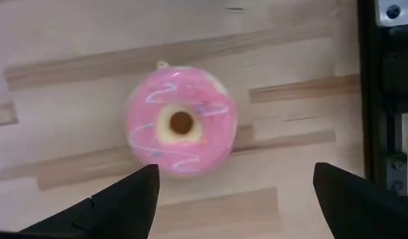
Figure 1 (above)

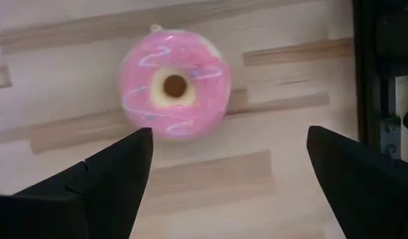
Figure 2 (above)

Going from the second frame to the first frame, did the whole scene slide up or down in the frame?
Down
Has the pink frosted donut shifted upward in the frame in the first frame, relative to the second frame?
No
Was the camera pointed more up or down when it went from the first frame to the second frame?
Down
